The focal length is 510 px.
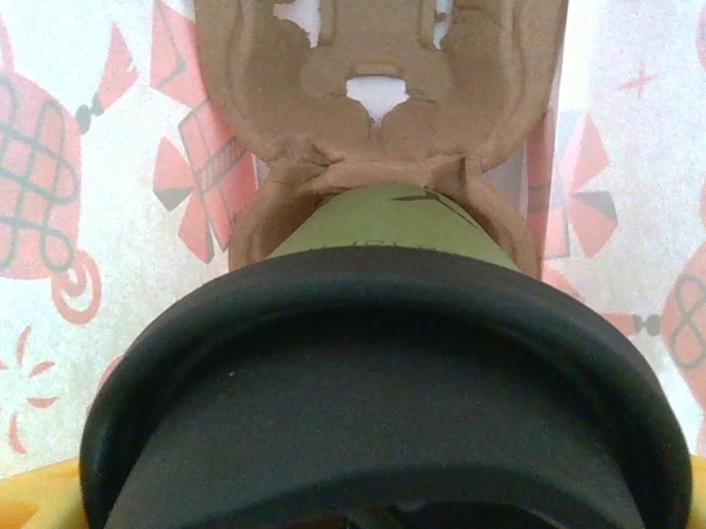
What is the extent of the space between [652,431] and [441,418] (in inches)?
1.19

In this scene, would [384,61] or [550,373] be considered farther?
[384,61]

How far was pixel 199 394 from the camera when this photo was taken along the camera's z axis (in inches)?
2.46

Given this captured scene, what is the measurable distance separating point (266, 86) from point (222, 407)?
0.15 meters

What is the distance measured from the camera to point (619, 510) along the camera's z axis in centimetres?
5.4

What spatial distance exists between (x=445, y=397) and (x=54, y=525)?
0.171ft

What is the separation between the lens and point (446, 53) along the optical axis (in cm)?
17.3

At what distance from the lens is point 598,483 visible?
0.175ft

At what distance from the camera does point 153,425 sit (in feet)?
0.23

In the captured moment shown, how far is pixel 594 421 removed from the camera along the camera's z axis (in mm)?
63

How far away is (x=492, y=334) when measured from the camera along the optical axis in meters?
0.06

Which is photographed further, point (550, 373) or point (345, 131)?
point (345, 131)

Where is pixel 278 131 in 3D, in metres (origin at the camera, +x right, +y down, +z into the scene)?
(-0.027, -0.049, 0.190)

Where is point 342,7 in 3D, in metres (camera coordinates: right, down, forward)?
(-0.004, -0.089, 0.176)

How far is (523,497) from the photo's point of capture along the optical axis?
0.169 ft

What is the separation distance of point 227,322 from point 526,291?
1.38 inches

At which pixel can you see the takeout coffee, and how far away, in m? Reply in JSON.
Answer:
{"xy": [385, 395], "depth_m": 0.052}

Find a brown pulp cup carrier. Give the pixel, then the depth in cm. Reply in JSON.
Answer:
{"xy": [379, 59], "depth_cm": 18.0}
